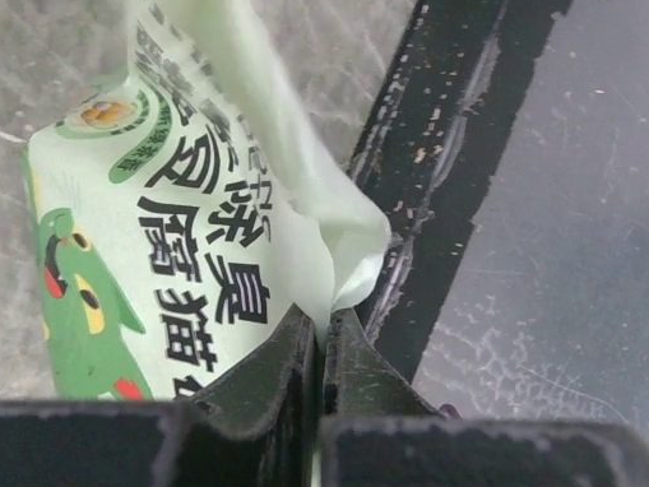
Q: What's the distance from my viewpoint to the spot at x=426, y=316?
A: Approximately 17 in.
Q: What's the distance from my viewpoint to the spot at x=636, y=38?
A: Approximately 19 in.
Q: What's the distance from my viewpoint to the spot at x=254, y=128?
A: Approximately 6 in.
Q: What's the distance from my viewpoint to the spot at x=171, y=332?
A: Approximately 8 in.
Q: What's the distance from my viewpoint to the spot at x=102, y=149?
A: Approximately 9 in.
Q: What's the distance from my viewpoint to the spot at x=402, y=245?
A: Approximately 17 in.
